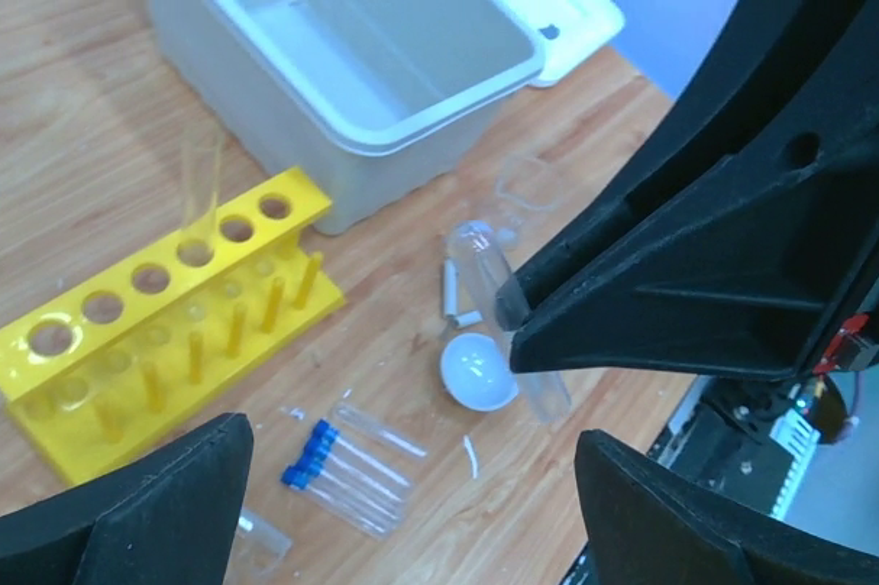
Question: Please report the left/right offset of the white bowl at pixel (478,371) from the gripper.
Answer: right by 4.9 centimeters

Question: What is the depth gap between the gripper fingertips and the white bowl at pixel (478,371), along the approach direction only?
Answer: 22.9 centimeters

